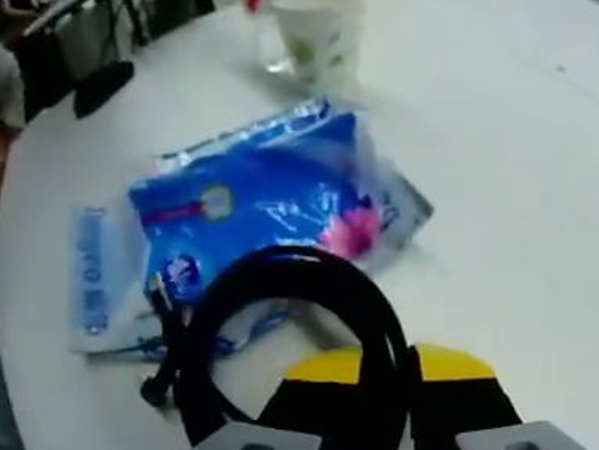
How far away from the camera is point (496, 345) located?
0.416 ft

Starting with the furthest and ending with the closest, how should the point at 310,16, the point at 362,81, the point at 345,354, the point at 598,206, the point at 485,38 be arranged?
the point at 485,38
the point at 362,81
the point at 310,16
the point at 598,206
the point at 345,354

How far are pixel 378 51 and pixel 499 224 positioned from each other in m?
0.23

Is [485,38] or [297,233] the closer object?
[297,233]

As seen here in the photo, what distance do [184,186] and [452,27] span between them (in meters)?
0.36

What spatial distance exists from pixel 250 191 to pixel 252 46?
26.3 cm

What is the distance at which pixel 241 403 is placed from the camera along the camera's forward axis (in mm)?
137

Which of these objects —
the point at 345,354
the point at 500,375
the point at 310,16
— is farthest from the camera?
the point at 310,16

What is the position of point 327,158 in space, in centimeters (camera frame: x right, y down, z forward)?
(1.4, -3.3, 16.4)

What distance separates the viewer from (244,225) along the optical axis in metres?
0.17

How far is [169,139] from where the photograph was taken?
0.27 metres

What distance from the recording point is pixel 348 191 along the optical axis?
165 millimetres

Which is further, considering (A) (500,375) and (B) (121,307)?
(B) (121,307)

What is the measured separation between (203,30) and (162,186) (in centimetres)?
38.6

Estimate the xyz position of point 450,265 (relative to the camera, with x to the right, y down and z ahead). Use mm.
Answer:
(75, 21, 156)

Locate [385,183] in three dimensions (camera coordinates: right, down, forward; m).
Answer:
(0.041, -0.020, 0.153)

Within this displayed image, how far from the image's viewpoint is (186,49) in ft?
1.29

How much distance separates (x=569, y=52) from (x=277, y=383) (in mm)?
456

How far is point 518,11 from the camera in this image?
35.3 cm

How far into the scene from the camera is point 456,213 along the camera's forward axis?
0.566 ft

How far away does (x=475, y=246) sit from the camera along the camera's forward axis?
15.8 cm

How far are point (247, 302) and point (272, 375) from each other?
0.04 meters

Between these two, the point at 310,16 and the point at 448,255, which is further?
the point at 310,16
